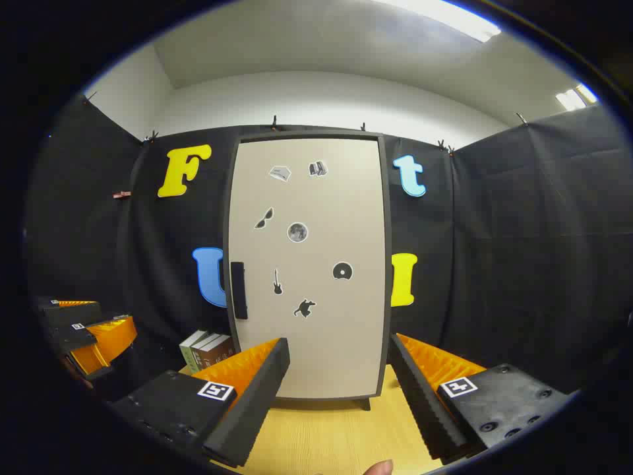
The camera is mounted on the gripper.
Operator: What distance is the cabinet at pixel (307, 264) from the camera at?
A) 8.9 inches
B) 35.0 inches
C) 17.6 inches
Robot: C)
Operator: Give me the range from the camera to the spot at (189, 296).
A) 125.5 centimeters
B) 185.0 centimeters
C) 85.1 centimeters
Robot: C)
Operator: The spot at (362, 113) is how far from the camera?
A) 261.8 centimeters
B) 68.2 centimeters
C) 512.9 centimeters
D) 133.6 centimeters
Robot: D)
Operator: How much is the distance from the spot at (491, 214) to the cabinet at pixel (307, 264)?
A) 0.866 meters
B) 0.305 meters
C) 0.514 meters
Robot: A)
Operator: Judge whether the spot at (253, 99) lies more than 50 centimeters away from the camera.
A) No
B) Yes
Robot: B)
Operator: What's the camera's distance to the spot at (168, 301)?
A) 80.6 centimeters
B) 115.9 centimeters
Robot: A)
